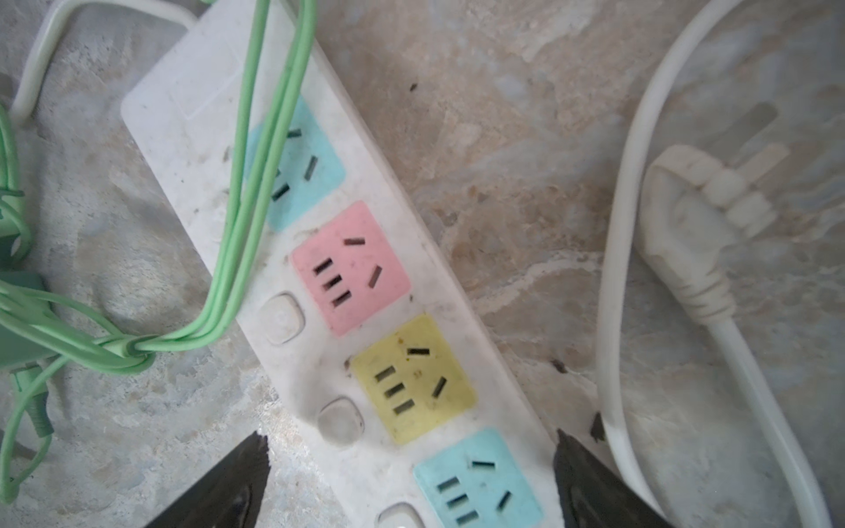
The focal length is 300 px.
<question>If the white plug tows the power strip behind it, which way is the pair heading in the image, left or right? Answer in JSON.</question>
<answer>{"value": "right"}</answer>
<question>Going from the bottom of the image toward the top, which do you get to later: the white plug or the power strip? Answer in JSON.</question>
<answer>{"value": "the white plug"}</answer>
<question>If your gaze crosses the photo side to side and lands on the white plug later than the power strip, which edge is it heading toward, right or left? Answer in JSON.</question>
<answer>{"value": "right"}</answer>
